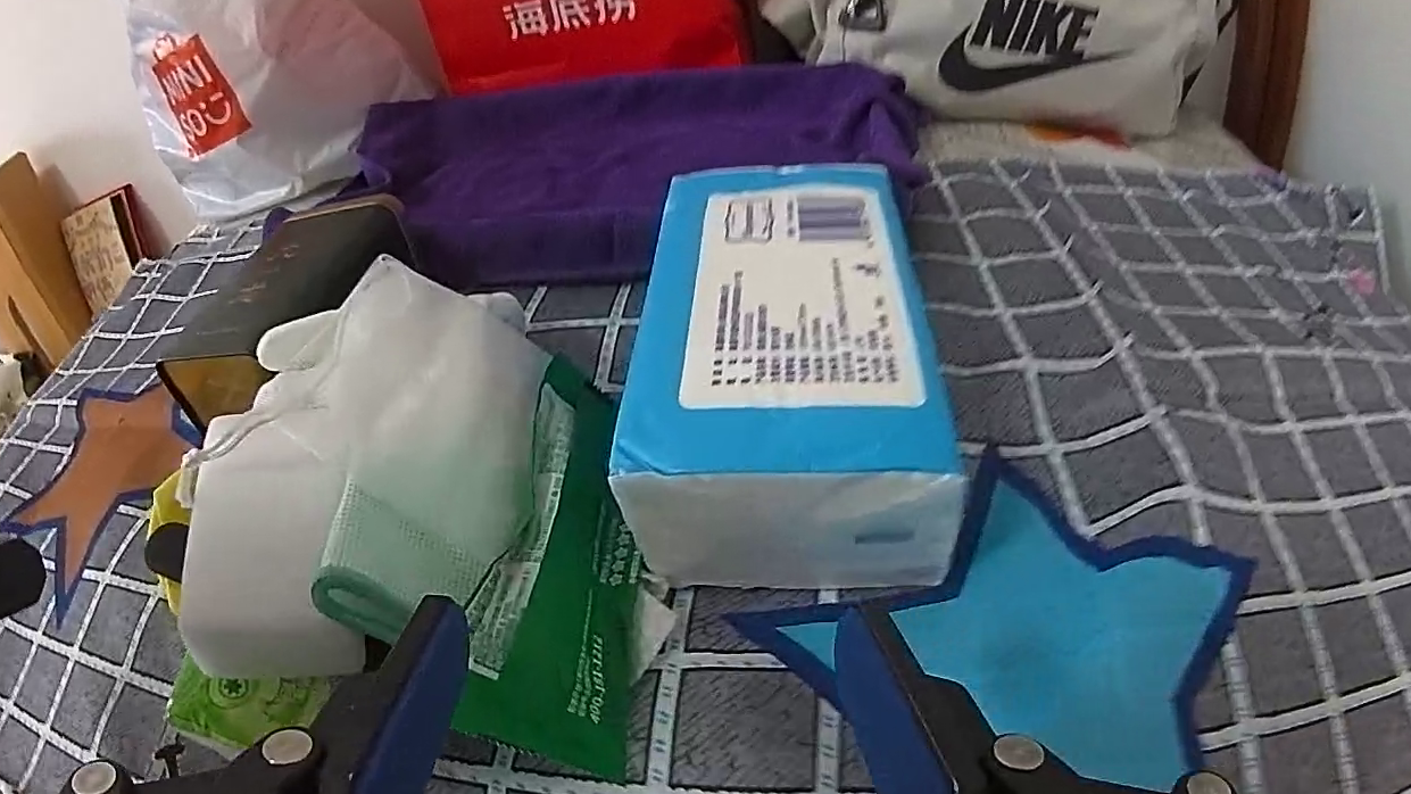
If the picture were mirrored vertically, on which side of the blue star located at (1080, 644) would the blue plastic-wrapped tissue pack located at (783, 444) show up, left or right?
left

Would the blue star located at (1080, 644) have to shift left in the image to move horizontally toward the blue plastic-wrapped tissue pack located at (783, 444)?
yes

